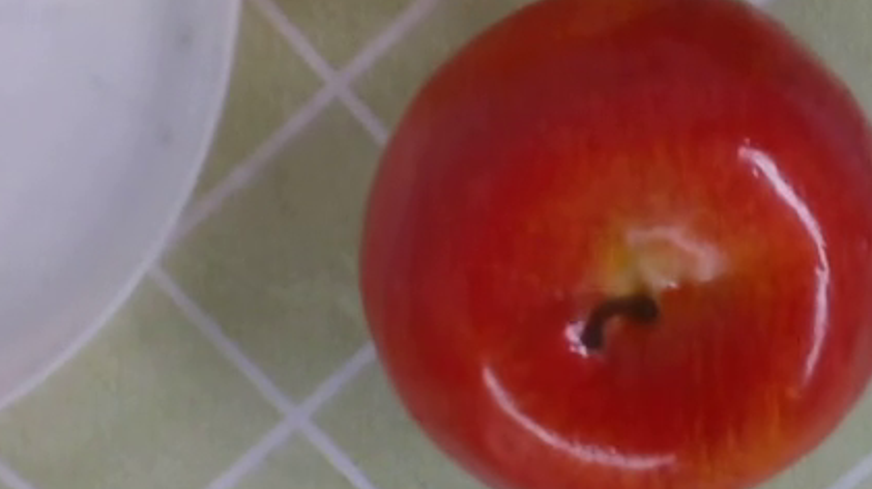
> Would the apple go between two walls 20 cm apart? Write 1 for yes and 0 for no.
1
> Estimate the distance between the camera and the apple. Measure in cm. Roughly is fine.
17 cm
